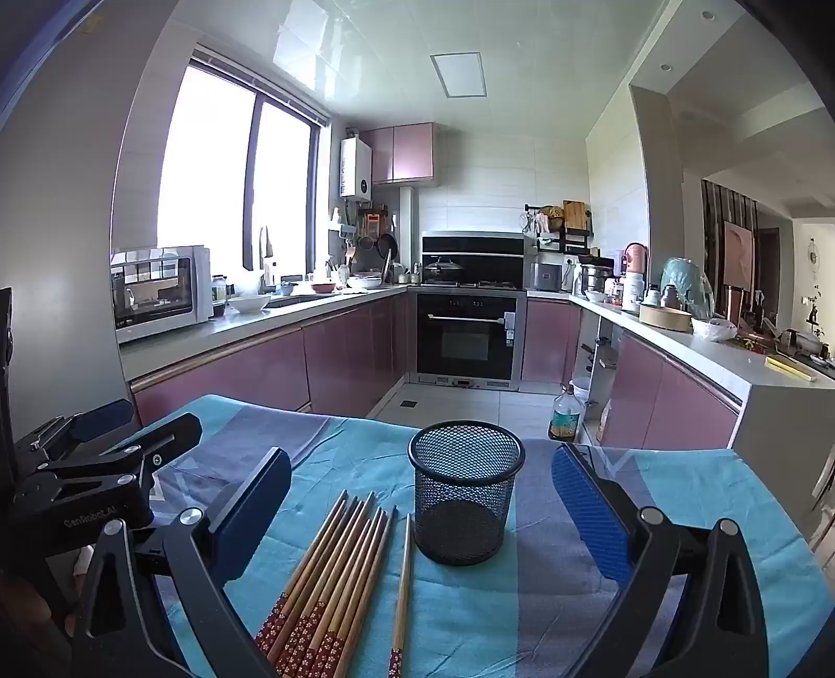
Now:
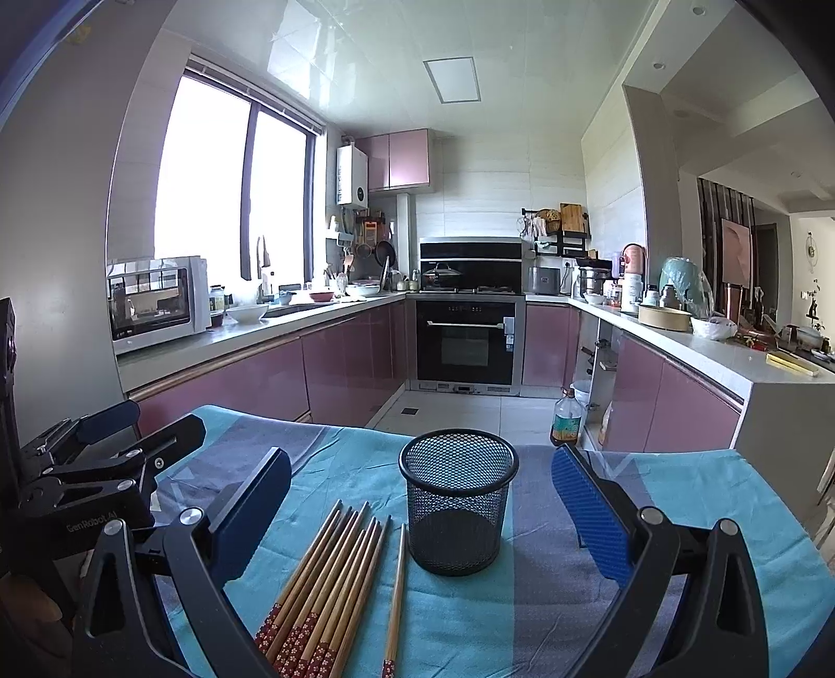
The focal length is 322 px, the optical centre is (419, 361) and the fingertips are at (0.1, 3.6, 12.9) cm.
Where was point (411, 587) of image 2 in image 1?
[418, 576]
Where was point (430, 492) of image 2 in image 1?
[437, 482]
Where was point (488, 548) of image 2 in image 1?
[493, 539]
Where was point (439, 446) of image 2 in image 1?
[446, 437]
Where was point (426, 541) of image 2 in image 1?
[432, 531]
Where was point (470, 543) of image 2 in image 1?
[475, 534]
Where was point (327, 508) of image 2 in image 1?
[332, 498]
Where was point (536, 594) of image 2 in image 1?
[540, 585]
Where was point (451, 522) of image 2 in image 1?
[456, 513]
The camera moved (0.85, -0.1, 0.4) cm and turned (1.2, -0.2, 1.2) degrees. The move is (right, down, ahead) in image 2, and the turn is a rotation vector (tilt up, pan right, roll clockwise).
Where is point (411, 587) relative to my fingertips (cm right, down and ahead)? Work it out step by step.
In image 1: (418, 576)
Lens distortion: too large to triangulate
Depth by eye ≈ 19.4 cm
Right of the camera ≈ -0.6 cm
Down from the camera ≈ 16.7 cm
Offset = (right, down, depth) - fingertips = (-0.6, 16.7, 19.4) - (0.1, 3.6, 12.9) = (-0.7, 13.1, 6.5) cm
Between the fingers? no
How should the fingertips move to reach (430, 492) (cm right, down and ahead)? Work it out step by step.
In image 1: (437, 482)
Lens distortion: too large to triangulate
Depth by eye ≈ 18.5 cm
Right of the camera ≈ 0.6 cm
Down from the camera ≈ 8.0 cm
Offset = (right, down, depth) - fingertips = (0.6, 8.0, 18.5) - (0.1, 3.6, 12.9) = (0.5, 4.4, 5.6) cm
Between the fingers? no
